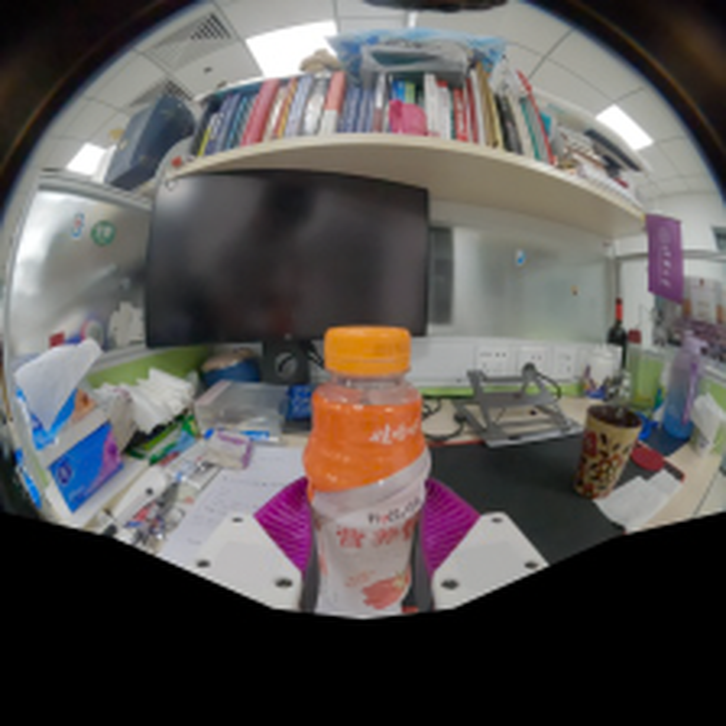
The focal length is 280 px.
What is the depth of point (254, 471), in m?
0.329
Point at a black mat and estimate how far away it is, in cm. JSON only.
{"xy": [520, 497], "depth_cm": 27.2}
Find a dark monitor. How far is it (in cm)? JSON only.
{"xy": [286, 260], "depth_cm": 45.9}
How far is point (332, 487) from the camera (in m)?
0.095
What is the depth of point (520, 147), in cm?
35.7
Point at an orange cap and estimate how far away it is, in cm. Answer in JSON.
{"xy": [367, 351], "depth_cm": 9.1}
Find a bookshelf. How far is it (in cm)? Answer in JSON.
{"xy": [358, 124], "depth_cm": 36.6}
